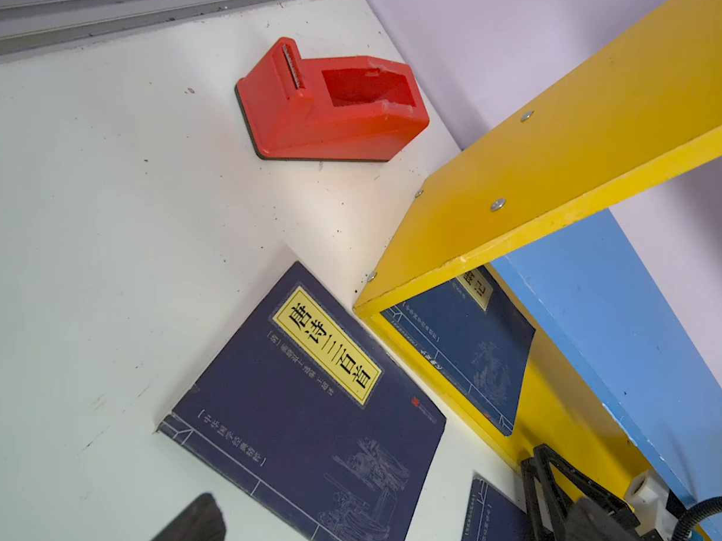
Query: Tell me how far the end effector's fingertips are from the dark navy book seen at <302, 415>. (Unit: centimeters)
Result: I'd put it at 19.8 cm.
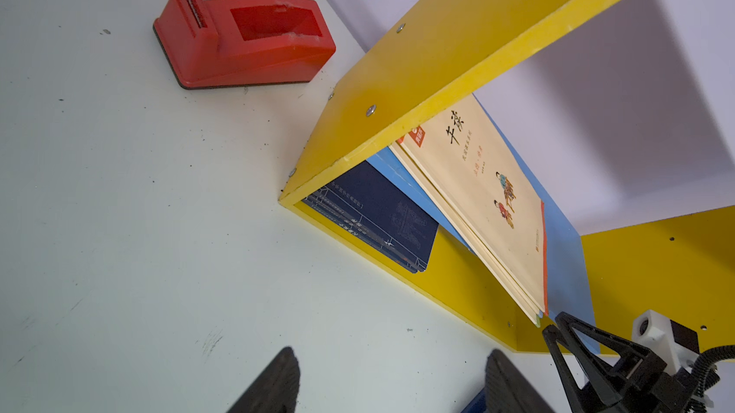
Query: Tell me how far the end effector's fingertips are from the red tape dispenser seen at <217, 41>. (Unit: centimeters)
Result: I'd put it at 27.7 cm.
